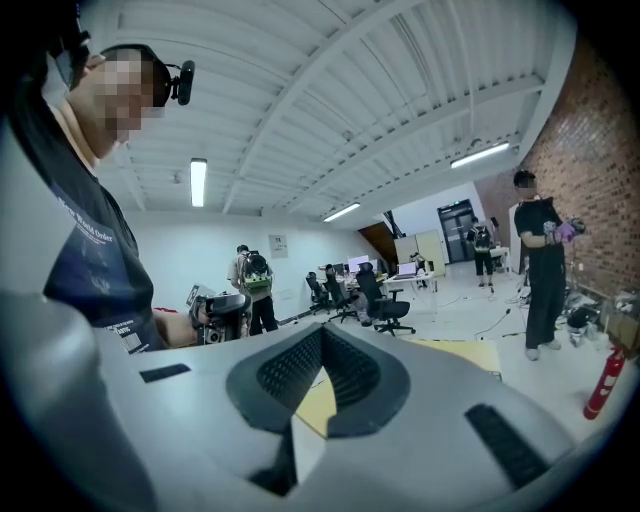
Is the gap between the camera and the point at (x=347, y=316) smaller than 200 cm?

No.

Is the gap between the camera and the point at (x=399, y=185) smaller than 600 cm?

Yes.

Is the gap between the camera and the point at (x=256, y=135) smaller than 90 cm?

No.

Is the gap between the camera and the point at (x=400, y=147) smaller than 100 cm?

No.

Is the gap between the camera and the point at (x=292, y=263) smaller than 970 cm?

Yes.

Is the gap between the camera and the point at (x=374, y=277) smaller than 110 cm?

No.

